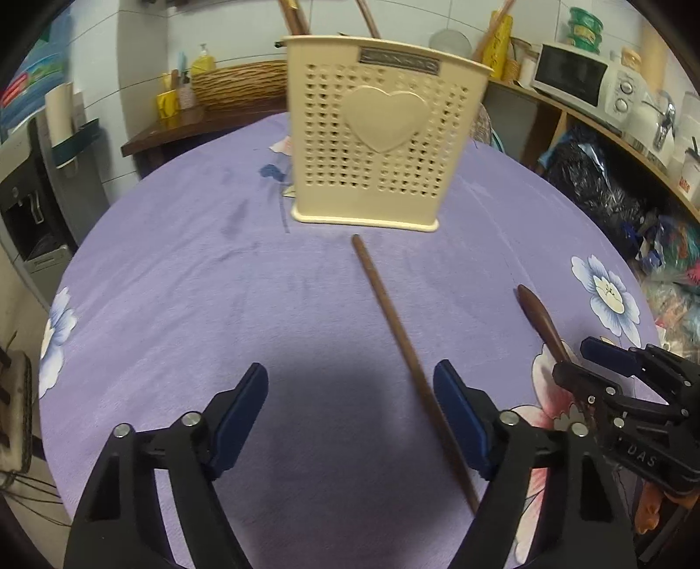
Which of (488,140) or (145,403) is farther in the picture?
(488,140)

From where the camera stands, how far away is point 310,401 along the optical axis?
0.129 m

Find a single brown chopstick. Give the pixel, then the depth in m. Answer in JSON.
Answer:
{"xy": [407, 350], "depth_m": 0.151}

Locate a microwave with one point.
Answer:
(573, 75)

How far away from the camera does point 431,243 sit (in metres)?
0.222

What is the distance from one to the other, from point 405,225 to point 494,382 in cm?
14.7

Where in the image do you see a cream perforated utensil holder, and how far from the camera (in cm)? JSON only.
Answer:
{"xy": [372, 140], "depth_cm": 16.7}

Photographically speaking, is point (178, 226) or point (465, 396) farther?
point (178, 226)

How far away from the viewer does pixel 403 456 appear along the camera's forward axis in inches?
4.50

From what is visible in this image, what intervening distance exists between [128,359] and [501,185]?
466 millimetres

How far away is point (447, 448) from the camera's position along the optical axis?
0.384 feet

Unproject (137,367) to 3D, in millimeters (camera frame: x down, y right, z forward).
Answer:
(46, -133, 124)

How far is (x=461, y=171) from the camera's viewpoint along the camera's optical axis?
13.24 inches

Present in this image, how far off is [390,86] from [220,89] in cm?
66.8

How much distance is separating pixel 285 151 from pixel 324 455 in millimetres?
351

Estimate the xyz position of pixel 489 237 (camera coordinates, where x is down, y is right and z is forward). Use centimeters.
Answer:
(-5.7, 13.9, 24.0)

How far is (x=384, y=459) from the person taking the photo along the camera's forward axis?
11.3 cm

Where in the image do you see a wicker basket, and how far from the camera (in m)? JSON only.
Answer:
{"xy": [241, 86], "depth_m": 0.505}

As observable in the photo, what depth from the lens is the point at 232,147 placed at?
0.335 meters

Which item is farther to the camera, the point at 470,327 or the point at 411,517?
the point at 470,327

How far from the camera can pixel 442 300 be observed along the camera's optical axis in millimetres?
181
